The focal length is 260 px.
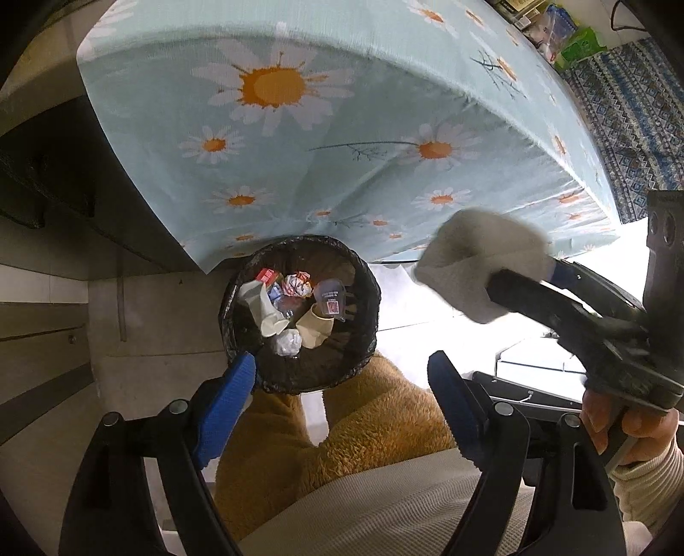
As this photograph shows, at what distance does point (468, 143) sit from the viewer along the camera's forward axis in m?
0.132

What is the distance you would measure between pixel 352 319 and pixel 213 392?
395 millimetres

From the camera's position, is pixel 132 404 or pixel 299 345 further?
pixel 132 404

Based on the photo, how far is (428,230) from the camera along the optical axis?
35.1 centimetres

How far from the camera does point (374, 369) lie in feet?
1.418

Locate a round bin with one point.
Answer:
(364, 298)

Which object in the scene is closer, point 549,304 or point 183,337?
point 549,304

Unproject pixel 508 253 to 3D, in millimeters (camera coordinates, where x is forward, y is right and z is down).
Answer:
(123, 90, -18)

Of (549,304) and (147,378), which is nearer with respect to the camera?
(549,304)

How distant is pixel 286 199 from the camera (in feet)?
0.726

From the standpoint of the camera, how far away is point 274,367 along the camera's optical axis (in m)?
0.406

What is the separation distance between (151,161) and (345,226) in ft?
0.850

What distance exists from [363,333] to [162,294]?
695 mm

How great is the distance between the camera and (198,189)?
0.160 metres

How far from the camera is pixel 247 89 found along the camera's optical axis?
0.080 metres

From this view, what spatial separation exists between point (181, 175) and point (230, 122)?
0.194 feet

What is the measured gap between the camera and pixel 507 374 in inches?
50.25

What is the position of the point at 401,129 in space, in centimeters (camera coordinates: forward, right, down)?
(12.2, 3.1, -8.4)
